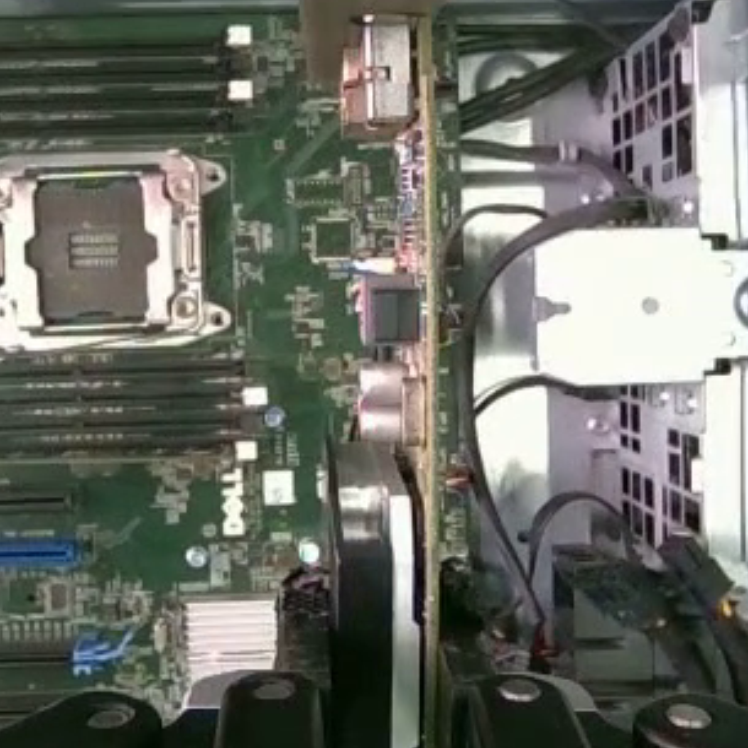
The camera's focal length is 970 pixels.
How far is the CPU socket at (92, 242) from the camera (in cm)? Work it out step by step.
True size ≈ 7.5 cm
Endpoints: (89, 152), (96, 345)
Apparent size = √((96 - 89)² + (345 - 152)²) = 193 px
Distance = focal length × true size / apparent size = 970 × 7.5 / 193 = 37.7 cm
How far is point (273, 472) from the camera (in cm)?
37.8
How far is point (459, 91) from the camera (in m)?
0.390
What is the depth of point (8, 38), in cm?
37.2
